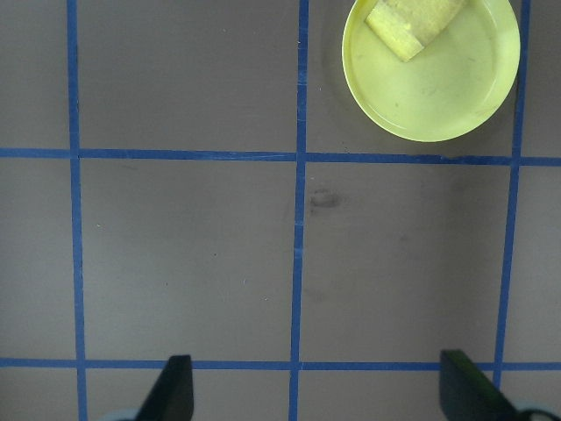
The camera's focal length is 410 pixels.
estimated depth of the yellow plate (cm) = 42.8
